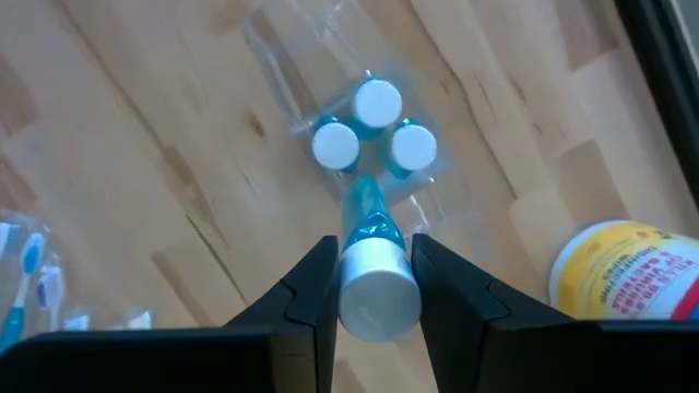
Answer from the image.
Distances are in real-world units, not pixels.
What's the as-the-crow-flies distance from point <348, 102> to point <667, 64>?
235 mm
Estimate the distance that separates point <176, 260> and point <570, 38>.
348 mm
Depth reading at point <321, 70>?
260 mm
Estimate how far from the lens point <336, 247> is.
94 mm
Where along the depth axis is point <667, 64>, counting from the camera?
256 mm
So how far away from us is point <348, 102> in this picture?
264 mm
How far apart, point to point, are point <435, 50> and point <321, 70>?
85 mm
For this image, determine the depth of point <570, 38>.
264 mm
